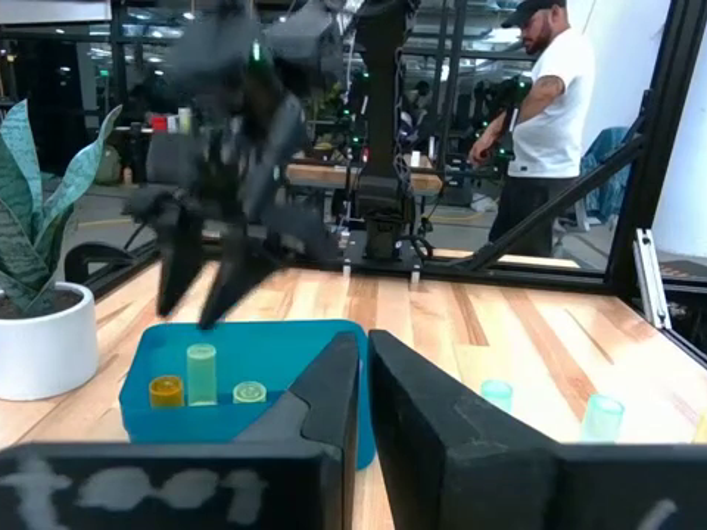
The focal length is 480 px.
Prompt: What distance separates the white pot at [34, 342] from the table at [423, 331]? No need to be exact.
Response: approximately 40 centimeters

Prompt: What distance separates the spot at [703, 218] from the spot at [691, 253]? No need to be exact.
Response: approximately 27 centimeters

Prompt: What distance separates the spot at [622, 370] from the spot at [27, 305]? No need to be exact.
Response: approximately 59 centimeters

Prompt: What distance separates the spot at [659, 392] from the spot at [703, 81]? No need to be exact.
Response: approximately 384 centimeters

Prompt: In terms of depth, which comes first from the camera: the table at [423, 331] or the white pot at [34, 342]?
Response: the white pot

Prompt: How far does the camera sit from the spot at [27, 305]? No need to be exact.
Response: approximately 39 centimeters

